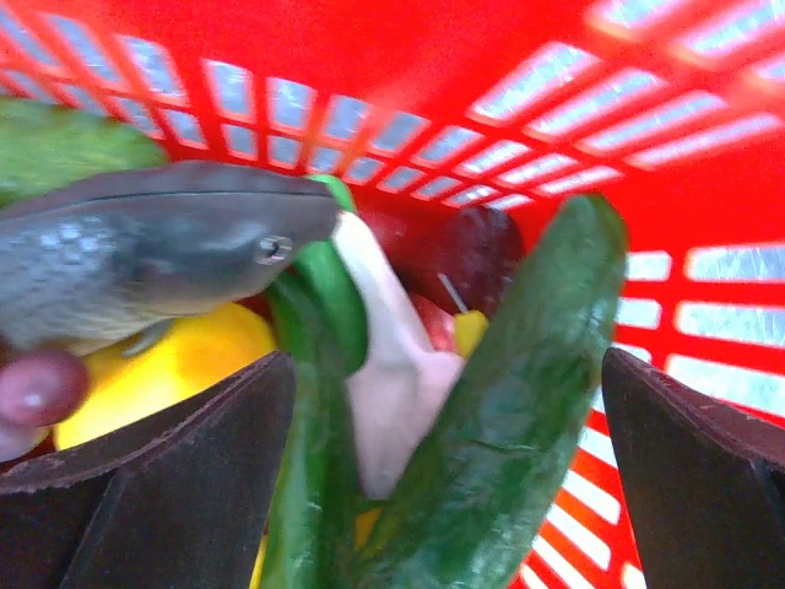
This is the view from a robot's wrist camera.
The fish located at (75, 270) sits 4 inches from the gripper's fingertips.
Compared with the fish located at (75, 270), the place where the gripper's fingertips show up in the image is lower.
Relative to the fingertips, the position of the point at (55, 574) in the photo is lower.
